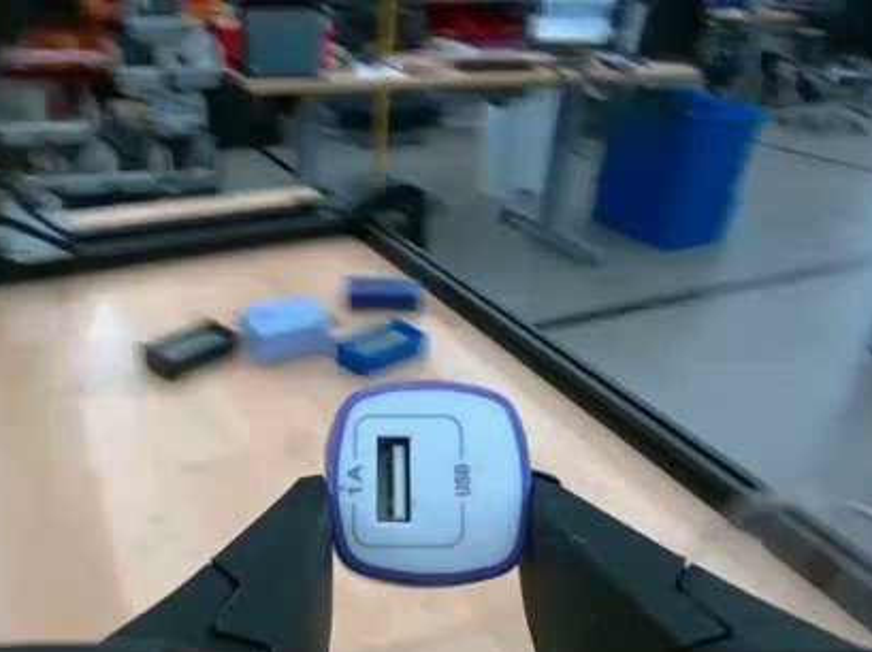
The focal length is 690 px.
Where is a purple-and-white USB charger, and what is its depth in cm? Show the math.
Location: (429, 480)
Edge pixels: (327, 483), (531, 483)
Size in pixels = 531 − 327 = 204 px
True size ≈ 2.9 cm
Distance = focal length × true size / size in pixels = 690 × 2.9 / 204 = 9.8 cm
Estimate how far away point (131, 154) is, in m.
2.028
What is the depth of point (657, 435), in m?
0.401
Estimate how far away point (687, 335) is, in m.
2.282
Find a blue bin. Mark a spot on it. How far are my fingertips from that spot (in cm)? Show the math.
Where the fingertips would meet: pixel (421, 503), depth ≈ 10.9 cm
Blue bin: pixel (672, 165), depth ≈ 277.0 cm
Ahead = object depth − fingertip depth = 277.0 − 10.9 = 266.1 cm
Right of the fingertips ≈ 127.6 cm
Down from the fingertips ≈ -91.2 cm
Total distance = √(ahead² + right² + down²) = √(266.1² + 127.6² + (-91.2)²) = 308.9 cm
